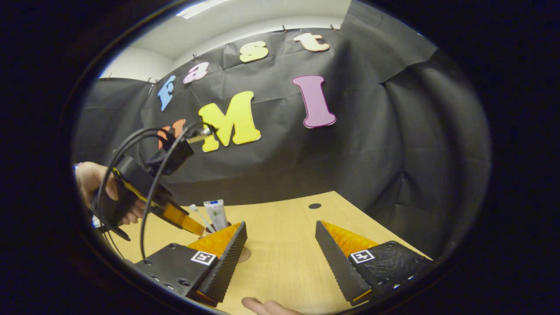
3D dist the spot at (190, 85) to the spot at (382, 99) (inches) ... 50.7
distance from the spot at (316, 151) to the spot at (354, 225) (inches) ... 16.3
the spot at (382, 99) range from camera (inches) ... 21.0
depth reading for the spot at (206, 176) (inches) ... 28.0
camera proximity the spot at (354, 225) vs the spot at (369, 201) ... spot at (354, 225)
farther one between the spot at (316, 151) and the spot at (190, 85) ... spot at (190, 85)
